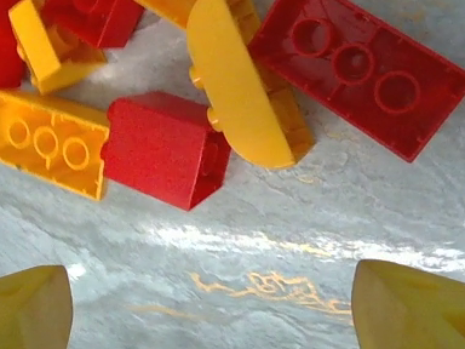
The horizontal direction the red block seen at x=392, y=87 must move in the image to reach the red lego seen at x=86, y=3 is left.
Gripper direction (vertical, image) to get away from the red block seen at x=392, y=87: down.
